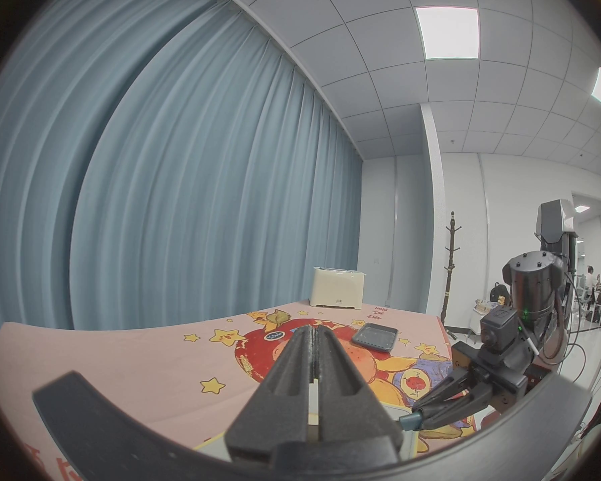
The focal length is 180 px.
real distance the toaster @ <338, 288> to the spot at <247, 293>:
26.9 inches
lens-to-toaster @ <338, 288> distance:
27.9 inches
depth at the spot at <240, 244>:
41.6 inches
viewer distance to the spot at <165, 137>:
25.7 inches
estimated depth of the spot at <359, 119>:
80.5 inches
how much farther the spot at <328, 133> is than the spot at <276, 103>:
26.9 inches
shallower of the spot at <247, 293> and the spot at <213, 217>:
the spot at <213, 217>
